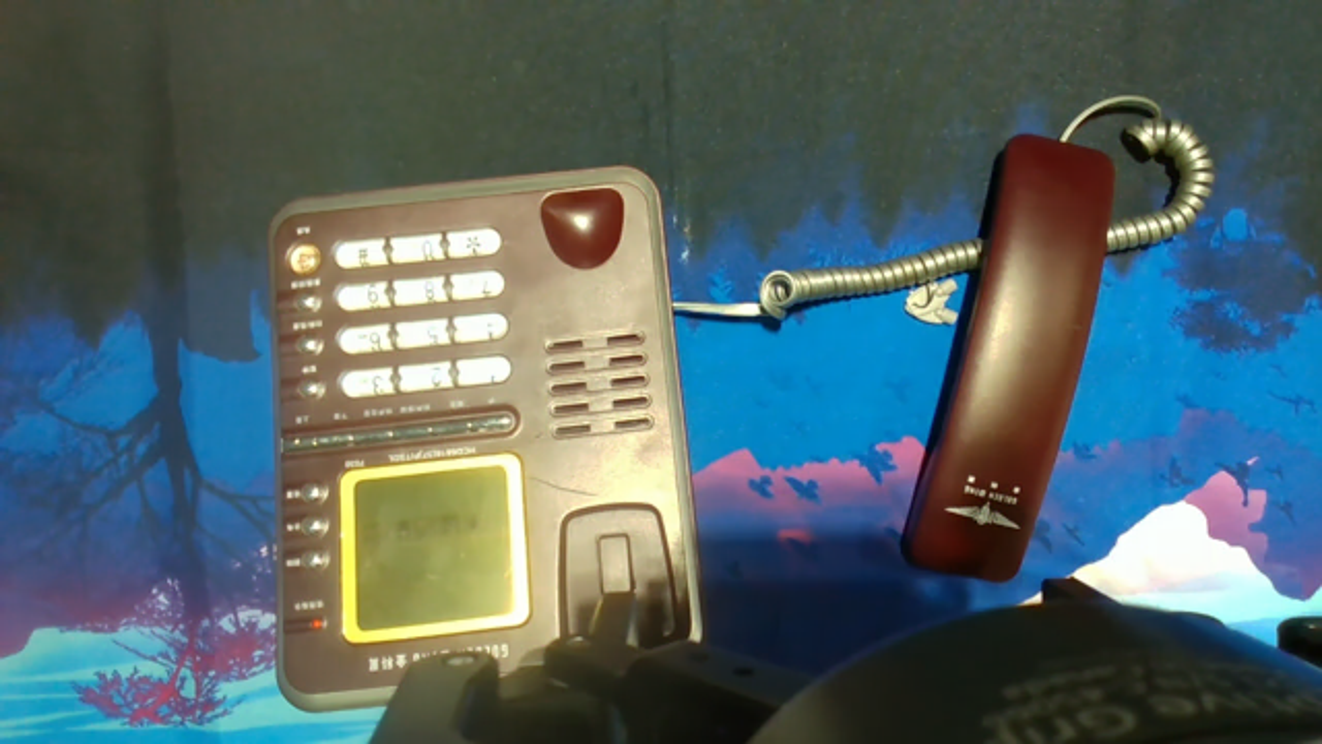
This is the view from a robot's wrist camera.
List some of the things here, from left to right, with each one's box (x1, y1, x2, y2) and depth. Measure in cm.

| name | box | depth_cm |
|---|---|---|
| maroon desk telephone | [269, 97, 1213, 711] | 38.1 |
| dark red telephone handset | [673, 95, 1215, 581] | 39.5 |

